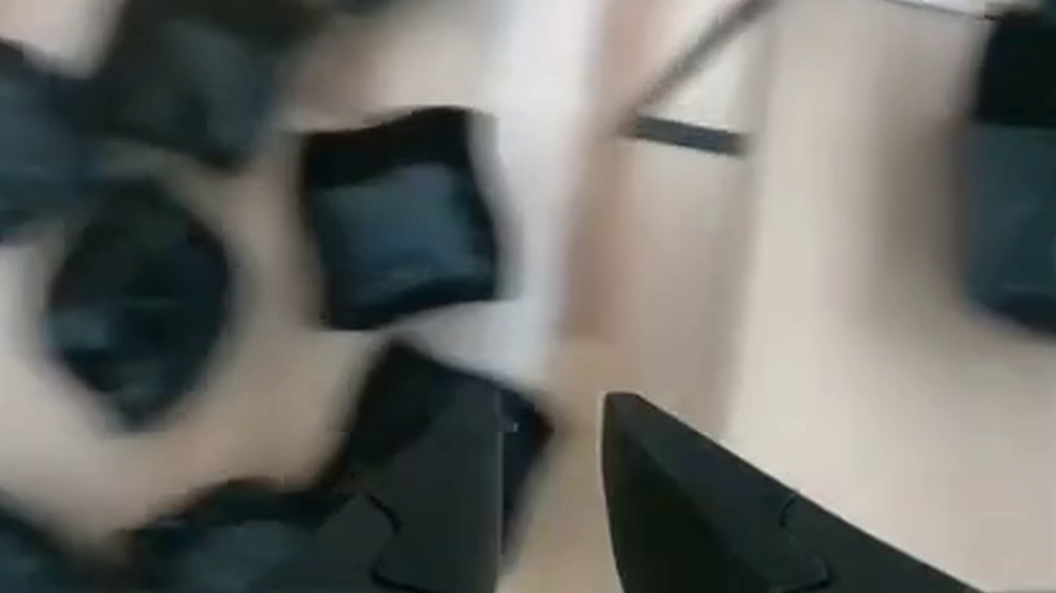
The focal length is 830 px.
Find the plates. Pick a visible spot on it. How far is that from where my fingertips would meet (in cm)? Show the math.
Where the fingertips would meet: pixel (557, 417), depth ≈ 10.9 cm
Plates: pixel (400, 210), depth ≈ 34.7 cm
Ahead = object depth - fingertip depth = 34.7 - 10.9 = 23.8 cm
Right of the fingertips ≈ -4.3 cm
Down from the fingertips ≈ -4.6 cm
Distance = √(ahead² + right² + down²) = √(23.8² + (-4.3)² + (-4.6)²) = 24.6 cm
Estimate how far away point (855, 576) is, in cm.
6.0
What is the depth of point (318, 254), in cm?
34.9
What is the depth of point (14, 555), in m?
0.323
